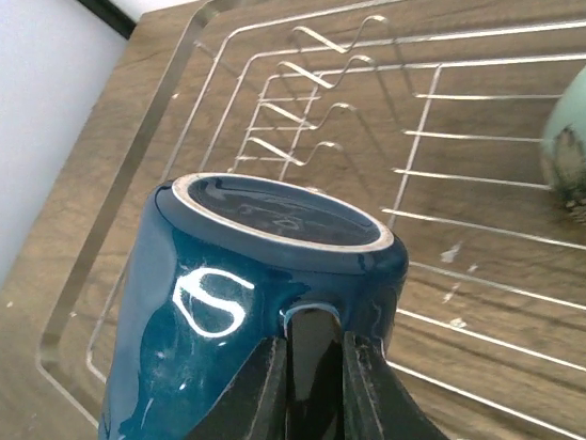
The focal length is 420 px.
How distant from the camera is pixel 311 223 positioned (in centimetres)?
14.4

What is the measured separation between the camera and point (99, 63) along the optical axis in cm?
72.8

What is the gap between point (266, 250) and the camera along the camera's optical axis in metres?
0.098

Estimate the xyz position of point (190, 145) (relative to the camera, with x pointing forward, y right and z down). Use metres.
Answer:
(0.484, -0.118, -0.086)

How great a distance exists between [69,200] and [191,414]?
588mm

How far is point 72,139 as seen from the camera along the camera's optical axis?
71.8 centimetres

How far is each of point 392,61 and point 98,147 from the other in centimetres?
44.9

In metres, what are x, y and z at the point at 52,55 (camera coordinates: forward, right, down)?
(0.673, -0.387, -0.266)

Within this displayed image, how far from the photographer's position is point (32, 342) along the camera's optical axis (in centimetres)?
52.1

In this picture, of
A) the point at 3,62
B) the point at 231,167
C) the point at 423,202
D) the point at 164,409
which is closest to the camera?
the point at 164,409

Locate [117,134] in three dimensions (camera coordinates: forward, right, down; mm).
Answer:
(592, -247, -122)

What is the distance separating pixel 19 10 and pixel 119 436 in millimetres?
735

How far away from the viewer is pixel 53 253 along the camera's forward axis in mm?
571

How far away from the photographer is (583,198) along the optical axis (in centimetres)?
19.8

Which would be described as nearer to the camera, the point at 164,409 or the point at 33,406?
the point at 164,409

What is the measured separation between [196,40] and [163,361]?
31.6cm

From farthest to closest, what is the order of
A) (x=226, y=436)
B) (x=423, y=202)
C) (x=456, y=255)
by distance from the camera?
(x=423, y=202), (x=456, y=255), (x=226, y=436)

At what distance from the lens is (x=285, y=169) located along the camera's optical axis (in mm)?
379

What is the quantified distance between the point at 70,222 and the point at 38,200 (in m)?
0.172

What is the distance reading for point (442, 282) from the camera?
26.8cm

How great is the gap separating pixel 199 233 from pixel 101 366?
1.305 ft

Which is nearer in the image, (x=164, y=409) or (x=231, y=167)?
(x=164, y=409)

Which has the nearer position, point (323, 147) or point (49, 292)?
point (323, 147)
